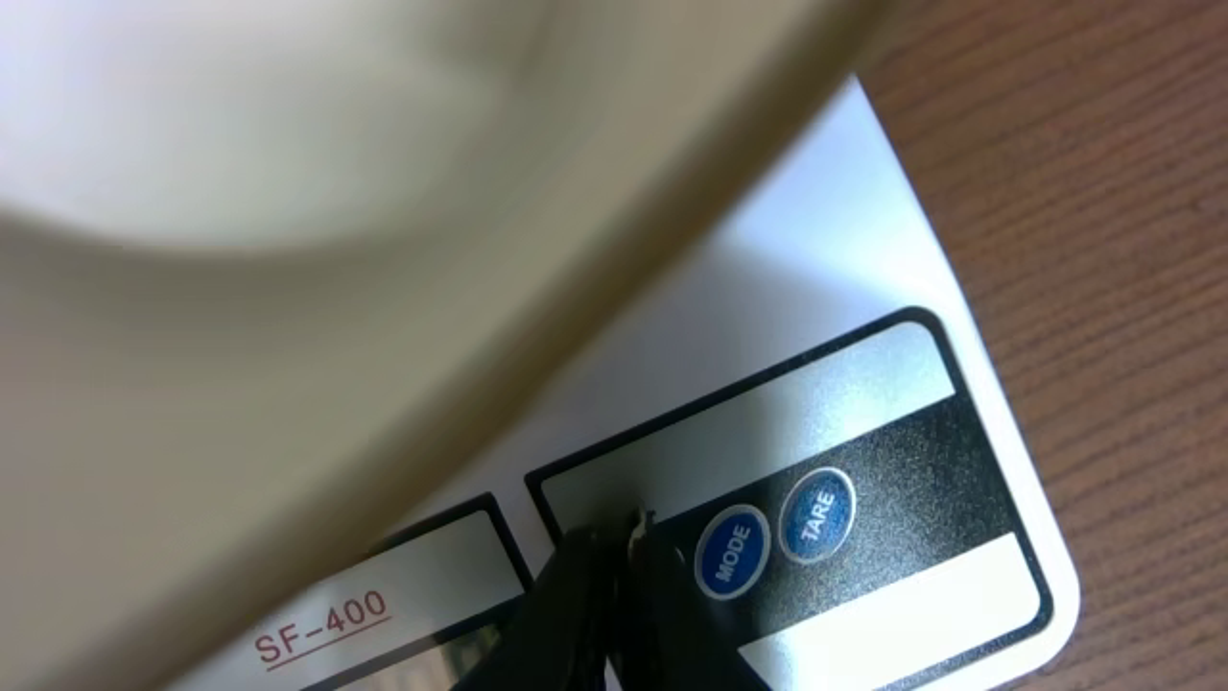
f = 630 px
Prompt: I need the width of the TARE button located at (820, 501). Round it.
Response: Something like 1 cm.

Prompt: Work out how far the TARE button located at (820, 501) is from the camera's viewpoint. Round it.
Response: That's 10 cm.

